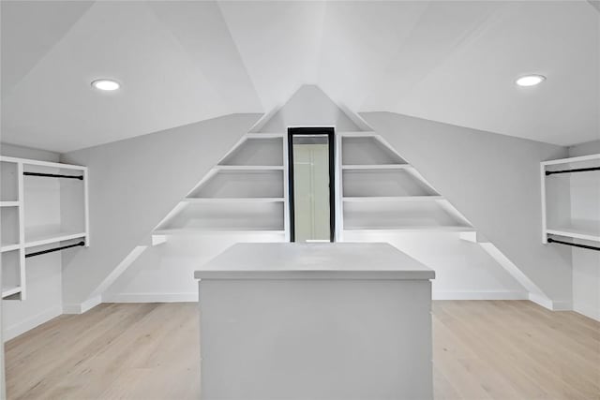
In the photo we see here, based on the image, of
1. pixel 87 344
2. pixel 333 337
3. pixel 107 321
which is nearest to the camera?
pixel 333 337

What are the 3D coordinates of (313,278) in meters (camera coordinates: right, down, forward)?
(0.05, 0.30, 1.29)

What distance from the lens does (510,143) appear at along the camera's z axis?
3.00 metres

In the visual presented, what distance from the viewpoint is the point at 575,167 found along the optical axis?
2869 mm

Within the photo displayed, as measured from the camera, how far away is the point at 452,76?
213cm

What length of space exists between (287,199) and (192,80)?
4.61ft

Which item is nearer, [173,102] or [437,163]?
[173,102]

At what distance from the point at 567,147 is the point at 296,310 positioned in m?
3.02

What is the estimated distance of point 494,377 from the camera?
1902mm

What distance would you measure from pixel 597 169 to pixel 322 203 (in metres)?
2.18

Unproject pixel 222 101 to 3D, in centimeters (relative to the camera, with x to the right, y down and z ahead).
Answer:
(-61, -78, 269)

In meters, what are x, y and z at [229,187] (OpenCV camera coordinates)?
(-0.71, -0.12, 3.44)

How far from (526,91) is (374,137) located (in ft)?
4.53

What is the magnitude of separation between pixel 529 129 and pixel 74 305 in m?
4.13

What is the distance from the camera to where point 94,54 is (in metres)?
1.67

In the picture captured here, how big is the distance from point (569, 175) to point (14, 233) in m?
4.30

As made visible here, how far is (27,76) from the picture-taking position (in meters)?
1.70

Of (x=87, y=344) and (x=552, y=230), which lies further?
(x=552, y=230)

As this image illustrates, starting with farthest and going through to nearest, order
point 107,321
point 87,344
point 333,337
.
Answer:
point 107,321, point 87,344, point 333,337

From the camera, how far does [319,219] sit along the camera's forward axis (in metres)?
3.50

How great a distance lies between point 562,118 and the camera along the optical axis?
2391mm

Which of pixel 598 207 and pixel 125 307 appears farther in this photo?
pixel 125 307

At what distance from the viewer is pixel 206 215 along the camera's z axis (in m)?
3.45
